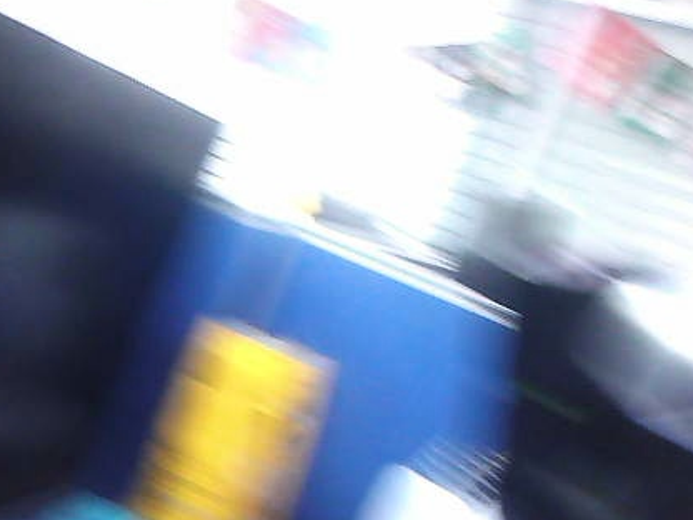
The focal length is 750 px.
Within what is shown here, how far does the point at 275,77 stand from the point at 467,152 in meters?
0.60

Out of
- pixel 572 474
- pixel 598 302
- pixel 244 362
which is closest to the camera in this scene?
pixel 598 302

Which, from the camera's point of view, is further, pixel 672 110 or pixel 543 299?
pixel 672 110

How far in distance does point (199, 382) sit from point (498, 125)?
144.8 cm

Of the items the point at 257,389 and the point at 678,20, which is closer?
the point at 257,389

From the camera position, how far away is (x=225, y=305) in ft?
3.18

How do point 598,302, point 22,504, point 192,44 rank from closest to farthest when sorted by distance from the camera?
1. point 598,302
2. point 22,504
3. point 192,44

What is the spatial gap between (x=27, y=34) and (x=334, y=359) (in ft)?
1.96

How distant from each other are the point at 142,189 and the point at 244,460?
0.43 meters

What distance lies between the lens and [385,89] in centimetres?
216.7

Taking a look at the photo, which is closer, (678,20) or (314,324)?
(314,324)

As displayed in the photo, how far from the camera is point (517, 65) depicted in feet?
6.84

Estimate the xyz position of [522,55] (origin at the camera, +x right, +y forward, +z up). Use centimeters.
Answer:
(47.7, 208.1, 55.4)

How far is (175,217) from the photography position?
65.7 cm

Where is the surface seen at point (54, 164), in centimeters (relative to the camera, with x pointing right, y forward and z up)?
(-19.0, 49.3, 6.2)

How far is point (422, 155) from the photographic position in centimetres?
213.9

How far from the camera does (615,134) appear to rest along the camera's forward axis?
1.99 m

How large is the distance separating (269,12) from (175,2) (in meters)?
0.28

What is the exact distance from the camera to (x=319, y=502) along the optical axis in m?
0.94

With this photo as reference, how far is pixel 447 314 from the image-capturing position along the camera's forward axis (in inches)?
34.27

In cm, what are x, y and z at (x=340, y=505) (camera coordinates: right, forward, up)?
(-0.7, 92.2, -30.3)

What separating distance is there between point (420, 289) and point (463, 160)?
1.28 meters

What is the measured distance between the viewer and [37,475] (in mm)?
613
